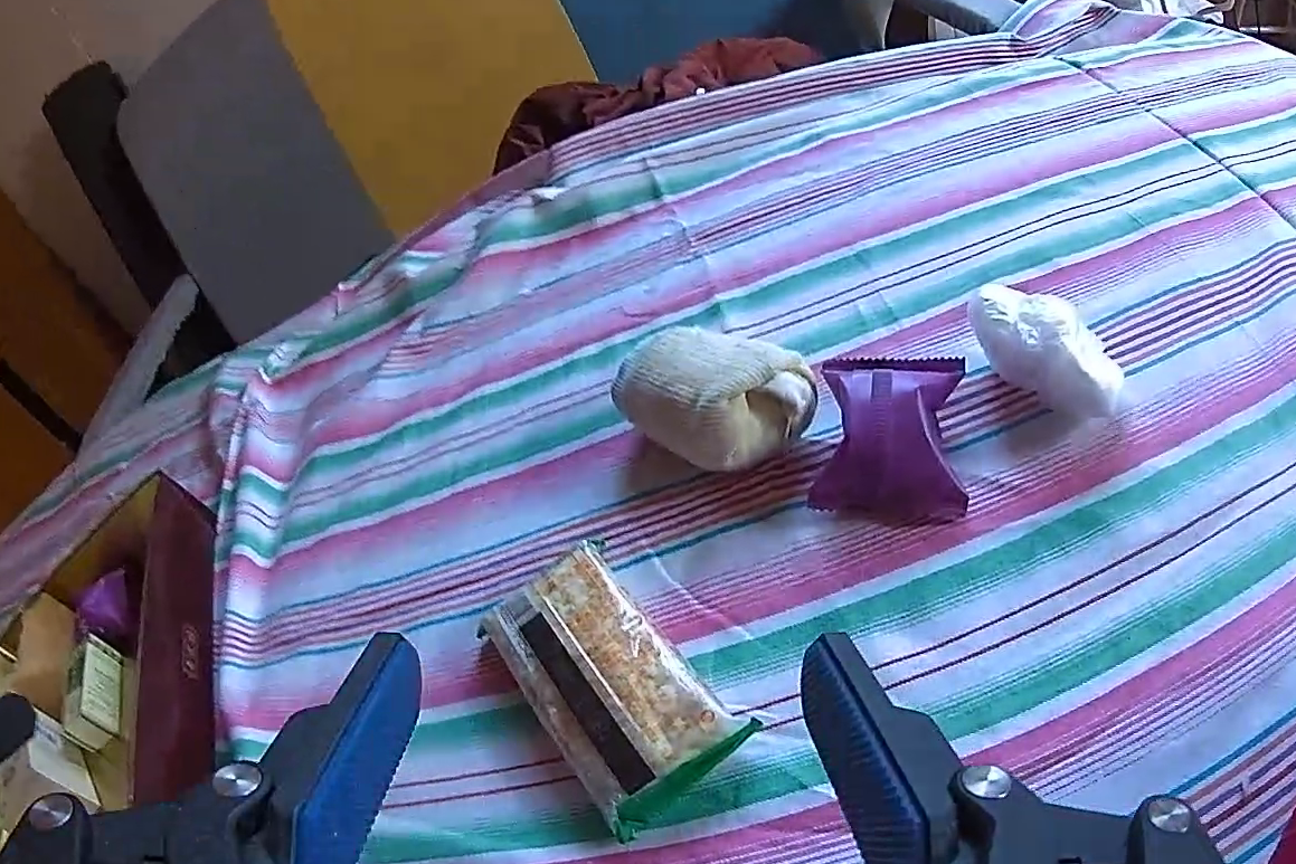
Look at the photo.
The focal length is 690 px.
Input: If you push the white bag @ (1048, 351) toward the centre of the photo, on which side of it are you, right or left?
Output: right
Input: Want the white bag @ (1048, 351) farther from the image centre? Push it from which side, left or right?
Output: left
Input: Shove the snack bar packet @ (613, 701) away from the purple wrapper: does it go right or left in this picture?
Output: left
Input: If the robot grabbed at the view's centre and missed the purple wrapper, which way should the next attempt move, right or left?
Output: right
